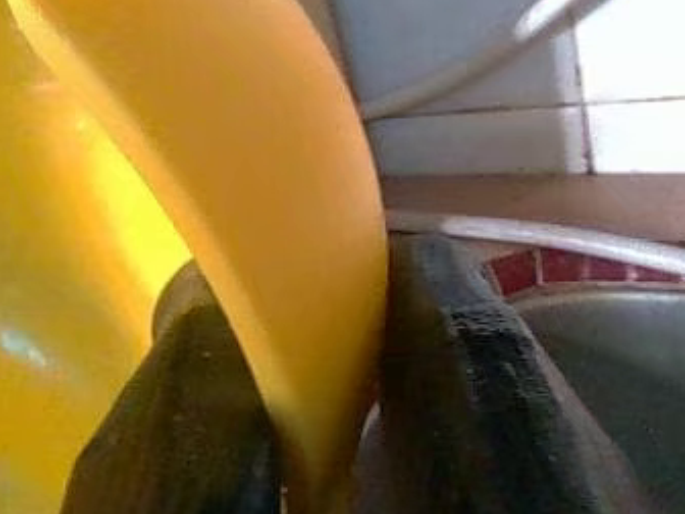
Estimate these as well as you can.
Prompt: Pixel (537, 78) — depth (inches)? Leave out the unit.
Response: 15.9

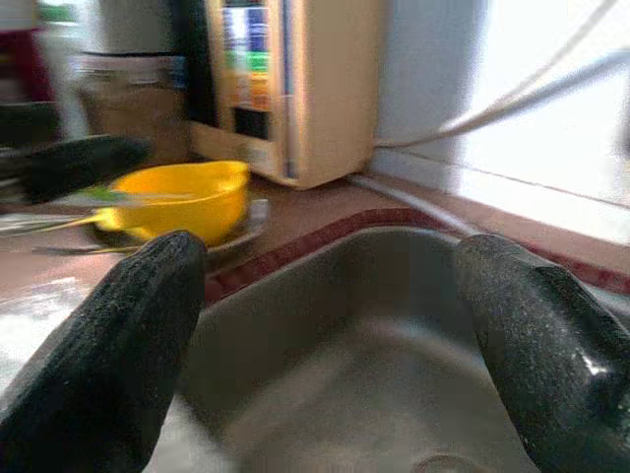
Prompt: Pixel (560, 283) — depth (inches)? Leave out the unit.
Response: 2.7

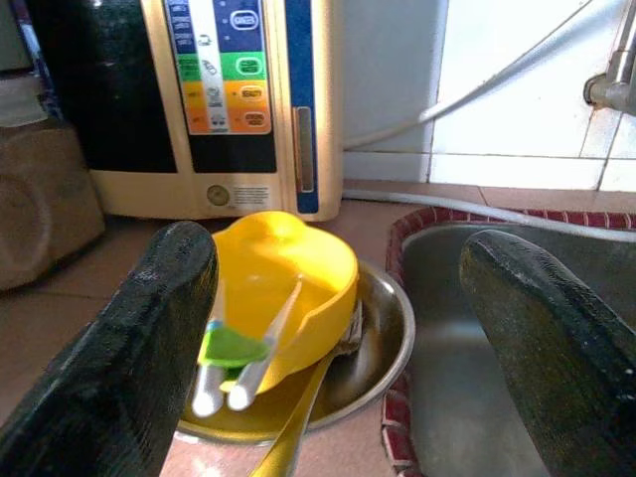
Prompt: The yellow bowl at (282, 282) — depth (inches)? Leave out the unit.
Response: 10.6

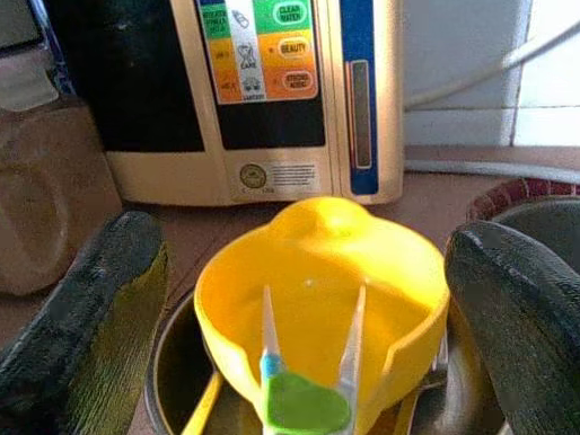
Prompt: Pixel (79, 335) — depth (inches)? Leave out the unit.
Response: 2.5

